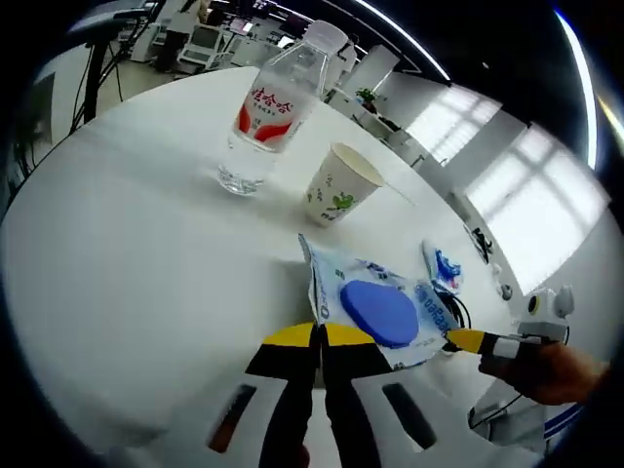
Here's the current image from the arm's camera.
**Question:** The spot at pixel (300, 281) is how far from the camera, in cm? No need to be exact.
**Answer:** 18 centimetres

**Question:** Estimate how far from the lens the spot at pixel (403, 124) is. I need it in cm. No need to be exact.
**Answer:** 419 centimetres

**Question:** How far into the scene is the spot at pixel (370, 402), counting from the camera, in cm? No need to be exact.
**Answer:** 5 centimetres

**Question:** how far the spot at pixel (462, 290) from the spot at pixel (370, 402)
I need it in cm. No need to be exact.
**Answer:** 55 centimetres

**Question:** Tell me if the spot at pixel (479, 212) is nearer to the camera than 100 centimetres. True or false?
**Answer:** false

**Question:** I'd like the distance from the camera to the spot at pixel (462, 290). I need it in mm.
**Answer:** 442 millimetres

